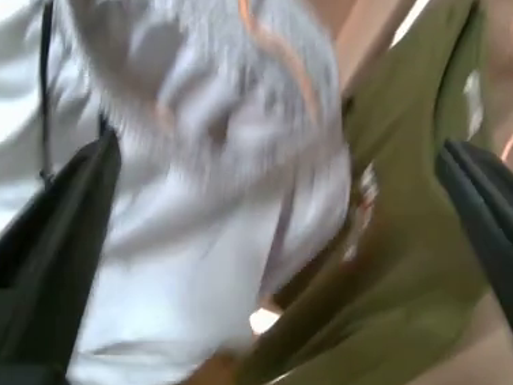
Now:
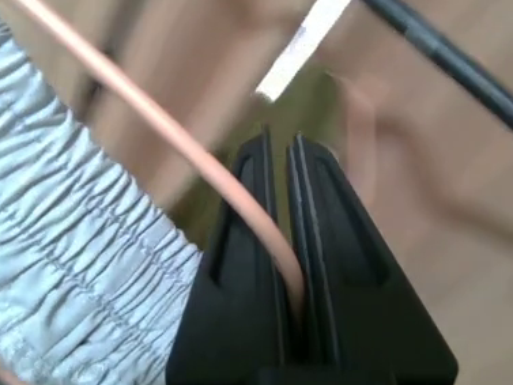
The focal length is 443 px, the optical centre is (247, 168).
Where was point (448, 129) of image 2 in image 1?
out of view
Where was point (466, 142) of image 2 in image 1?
out of view
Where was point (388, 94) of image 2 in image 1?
out of view
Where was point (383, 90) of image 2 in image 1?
out of view
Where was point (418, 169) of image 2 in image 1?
out of view
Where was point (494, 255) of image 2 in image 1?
out of view
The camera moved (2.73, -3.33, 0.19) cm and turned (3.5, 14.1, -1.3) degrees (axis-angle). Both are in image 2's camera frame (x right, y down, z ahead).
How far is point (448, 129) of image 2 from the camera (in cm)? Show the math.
Same point in image 1: out of view, so can't triangulate
Estimated depth ≈ 50.4 cm
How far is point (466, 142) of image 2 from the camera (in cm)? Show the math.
Same point in image 1: out of view, so can't triangulate
Estimated depth ≈ 49.8 cm
